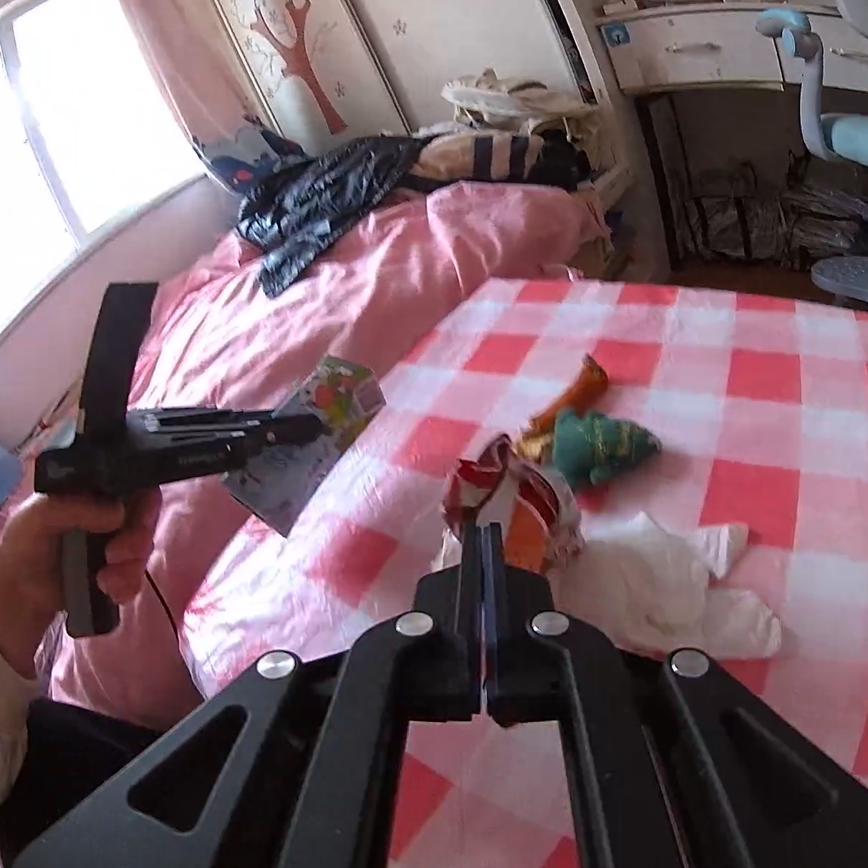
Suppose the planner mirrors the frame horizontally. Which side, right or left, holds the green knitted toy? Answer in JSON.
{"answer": "left"}

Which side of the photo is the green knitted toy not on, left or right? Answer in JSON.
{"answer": "left"}

